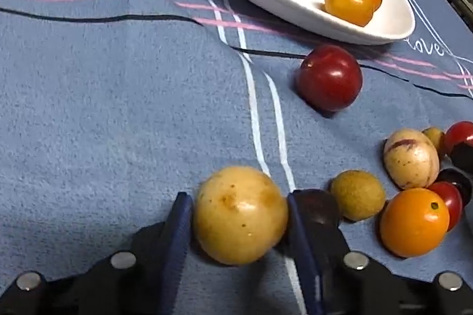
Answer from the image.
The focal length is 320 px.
From the camera's perspective, is 'to the left of the pale speckled fruit at (411, 159)' a wrong description of where the yellow-brown fruit at (241, 216) is? No.
To push the pale speckled fruit at (411, 159) aside, should the gripper travel along the right or left part of the frame? Right.
First claim: the pale speckled fruit at (411, 159) is not nearer the camera than the yellow-brown fruit at (241, 216). Second claim: the yellow-brown fruit at (241, 216) is not nearer the camera than the pale speckled fruit at (411, 159). Which is mistaken, the first claim or the second claim? The second claim.
If the arm drove the camera straight at either of the yellow-brown fruit at (241, 216) or the pale speckled fruit at (411, 159) at the same speed, which would leave more time to stop before impact? The pale speckled fruit.
